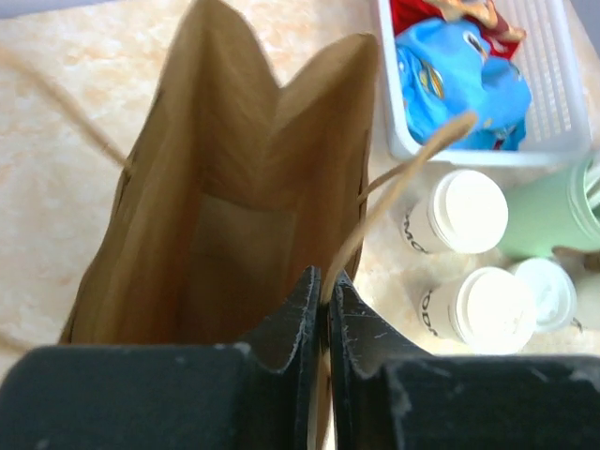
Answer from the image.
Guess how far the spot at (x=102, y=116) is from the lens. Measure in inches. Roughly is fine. 19 inches
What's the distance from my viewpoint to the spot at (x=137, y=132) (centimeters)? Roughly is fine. 48 centimeters
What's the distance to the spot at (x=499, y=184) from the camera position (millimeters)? 564 millimeters
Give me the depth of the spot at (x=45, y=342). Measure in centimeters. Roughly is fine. 42 centimeters
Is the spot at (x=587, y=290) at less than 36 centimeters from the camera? Nope
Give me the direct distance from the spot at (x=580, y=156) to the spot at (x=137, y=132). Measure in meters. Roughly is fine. 0.53 meters
